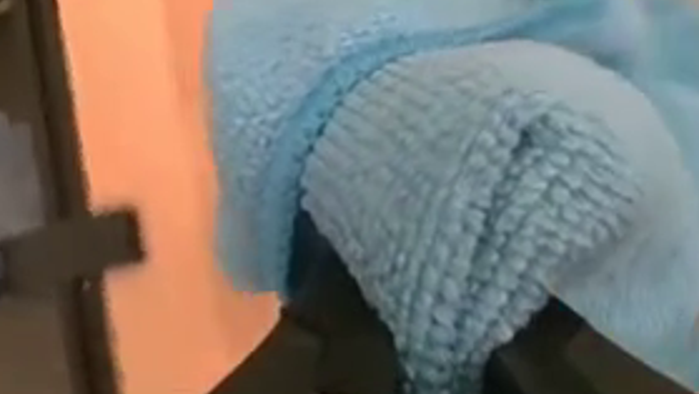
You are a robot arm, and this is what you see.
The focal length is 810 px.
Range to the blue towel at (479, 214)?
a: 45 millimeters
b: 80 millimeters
b: 80 millimeters
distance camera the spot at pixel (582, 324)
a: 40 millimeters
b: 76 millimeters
b: 76 millimeters
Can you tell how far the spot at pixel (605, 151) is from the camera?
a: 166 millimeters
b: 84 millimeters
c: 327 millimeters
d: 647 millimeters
b: 84 millimeters
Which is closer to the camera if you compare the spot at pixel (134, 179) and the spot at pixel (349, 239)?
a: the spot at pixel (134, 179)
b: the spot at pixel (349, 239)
b: the spot at pixel (349, 239)
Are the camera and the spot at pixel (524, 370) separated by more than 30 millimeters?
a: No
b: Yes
b: Yes
